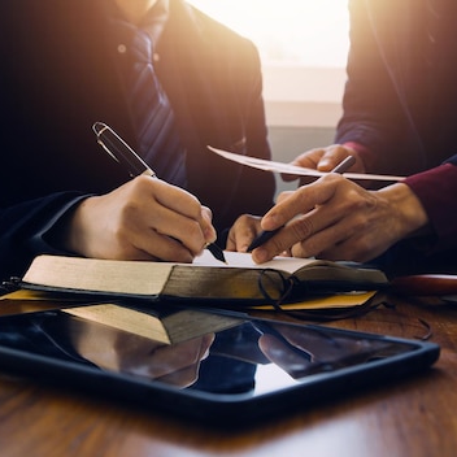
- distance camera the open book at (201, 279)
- about 70.7 cm
